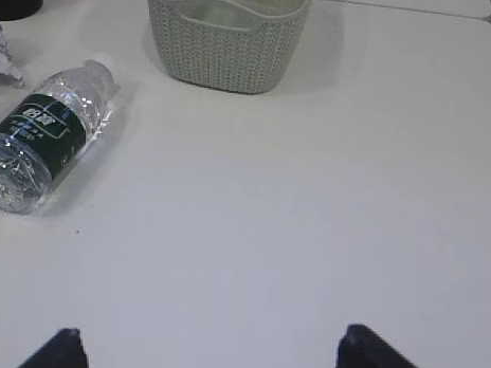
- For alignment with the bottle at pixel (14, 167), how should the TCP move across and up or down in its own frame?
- 5.4 inches to the left; 1.7 inches down
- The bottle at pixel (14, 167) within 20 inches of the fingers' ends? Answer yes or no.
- Yes
